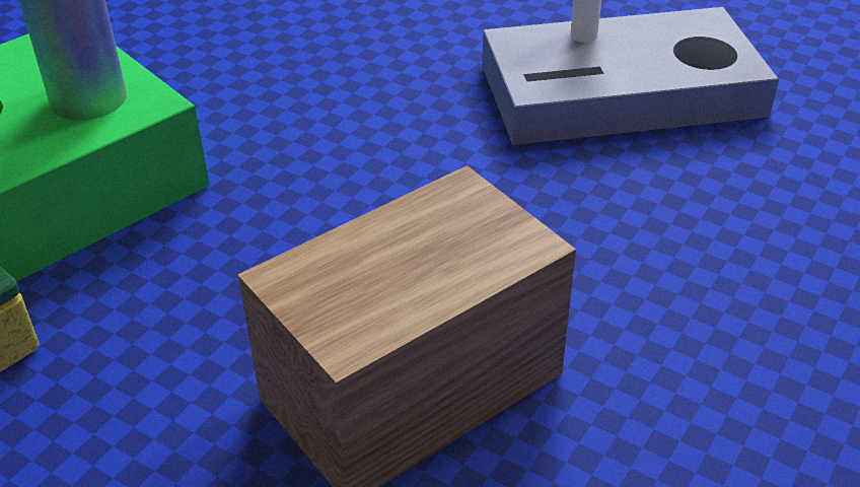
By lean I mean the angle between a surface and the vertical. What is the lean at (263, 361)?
about 0 degrees
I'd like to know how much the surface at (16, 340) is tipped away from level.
about 90 degrees
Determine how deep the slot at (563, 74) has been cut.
about 4 millimeters
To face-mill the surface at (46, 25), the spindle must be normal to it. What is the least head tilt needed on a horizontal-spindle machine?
about 0 degrees
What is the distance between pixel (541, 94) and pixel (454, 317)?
about 176 millimeters
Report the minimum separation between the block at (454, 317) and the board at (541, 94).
about 92 millimeters
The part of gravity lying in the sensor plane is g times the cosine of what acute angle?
about 41 degrees
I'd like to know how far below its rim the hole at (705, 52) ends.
about 15 millimeters
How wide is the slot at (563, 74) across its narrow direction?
about 6 millimeters
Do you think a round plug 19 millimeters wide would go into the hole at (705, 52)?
yep
